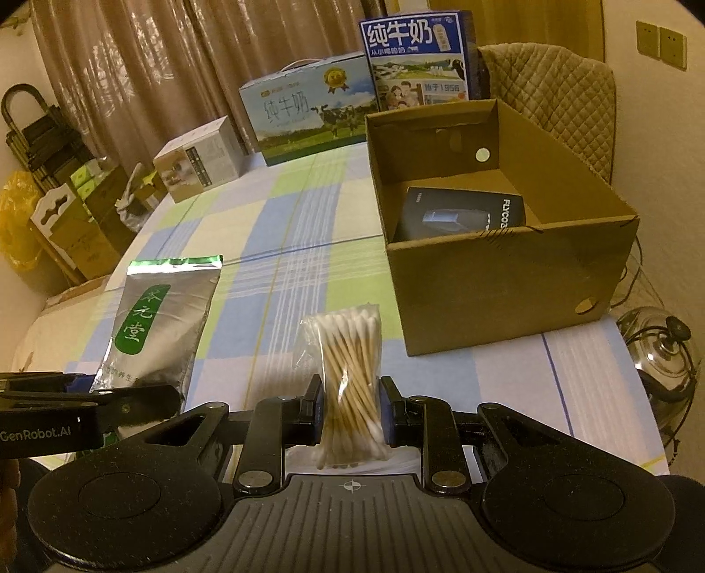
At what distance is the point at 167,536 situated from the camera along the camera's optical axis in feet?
0.12

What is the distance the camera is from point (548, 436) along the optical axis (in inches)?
2.58

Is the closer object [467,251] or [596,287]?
[467,251]

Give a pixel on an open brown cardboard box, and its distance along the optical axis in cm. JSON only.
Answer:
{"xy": [506, 282], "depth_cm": 22.8}

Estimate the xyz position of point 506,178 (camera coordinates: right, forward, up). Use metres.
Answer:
(0.248, 0.460, 0.201)

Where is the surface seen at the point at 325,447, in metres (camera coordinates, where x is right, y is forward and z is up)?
(-0.011, 0.125, -0.058)

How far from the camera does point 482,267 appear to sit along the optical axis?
21.8 cm

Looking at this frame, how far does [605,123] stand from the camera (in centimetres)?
57.7

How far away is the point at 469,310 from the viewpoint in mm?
251

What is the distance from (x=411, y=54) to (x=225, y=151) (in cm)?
44.3

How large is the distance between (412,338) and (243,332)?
20.1cm

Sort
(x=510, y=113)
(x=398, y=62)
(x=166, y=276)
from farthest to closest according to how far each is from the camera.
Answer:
1. (x=398, y=62)
2. (x=510, y=113)
3. (x=166, y=276)

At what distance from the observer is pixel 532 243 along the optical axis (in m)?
0.20

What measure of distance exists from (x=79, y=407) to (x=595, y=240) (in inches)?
12.67

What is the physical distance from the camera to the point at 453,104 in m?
0.40

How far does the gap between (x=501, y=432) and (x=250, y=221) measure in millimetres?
543

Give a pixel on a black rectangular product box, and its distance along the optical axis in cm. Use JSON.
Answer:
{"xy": [462, 211], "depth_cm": 30.3}

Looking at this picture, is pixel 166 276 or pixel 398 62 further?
pixel 398 62

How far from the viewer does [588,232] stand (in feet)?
0.62
